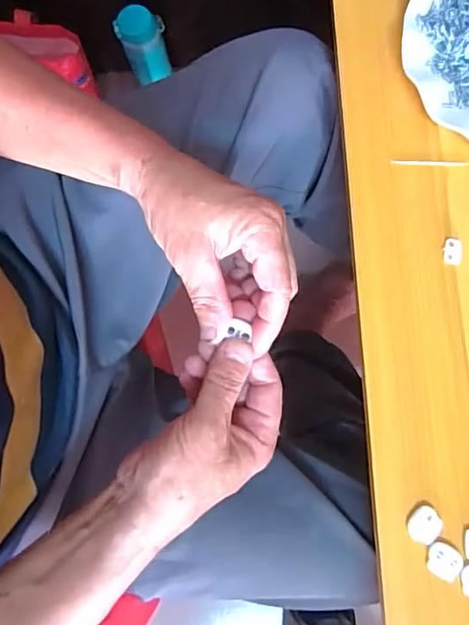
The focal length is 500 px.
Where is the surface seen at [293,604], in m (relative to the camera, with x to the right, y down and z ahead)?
(0.051, 0.238, 0.435)

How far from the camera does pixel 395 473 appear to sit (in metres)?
0.36

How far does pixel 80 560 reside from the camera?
30.2 centimetres

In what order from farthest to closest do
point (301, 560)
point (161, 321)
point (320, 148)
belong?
point (161, 321) → point (320, 148) → point (301, 560)

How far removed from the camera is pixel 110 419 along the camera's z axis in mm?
452

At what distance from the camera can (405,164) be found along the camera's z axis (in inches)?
14.89

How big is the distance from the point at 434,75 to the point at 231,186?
20.4 cm

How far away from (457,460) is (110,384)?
0.942ft

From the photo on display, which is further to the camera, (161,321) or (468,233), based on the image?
(161,321)

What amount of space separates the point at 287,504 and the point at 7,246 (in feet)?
1.01

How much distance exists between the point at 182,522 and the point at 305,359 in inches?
15.21

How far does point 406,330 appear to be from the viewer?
0.38 metres

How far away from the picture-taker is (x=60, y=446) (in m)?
0.39

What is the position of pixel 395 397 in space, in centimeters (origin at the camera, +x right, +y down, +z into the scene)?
(12.2, 6.2, 37.6)

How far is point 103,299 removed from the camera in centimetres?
46.1

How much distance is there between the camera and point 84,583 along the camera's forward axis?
0.974 ft

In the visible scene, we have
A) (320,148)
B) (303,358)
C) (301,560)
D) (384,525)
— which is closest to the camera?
(384,525)

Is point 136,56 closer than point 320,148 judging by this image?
No

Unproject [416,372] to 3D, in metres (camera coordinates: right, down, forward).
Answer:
(0.138, 0.043, 0.374)

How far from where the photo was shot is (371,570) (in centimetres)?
40.1

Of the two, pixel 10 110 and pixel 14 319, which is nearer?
pixel 10 110

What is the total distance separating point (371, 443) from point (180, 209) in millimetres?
219

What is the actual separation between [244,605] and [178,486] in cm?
95.9
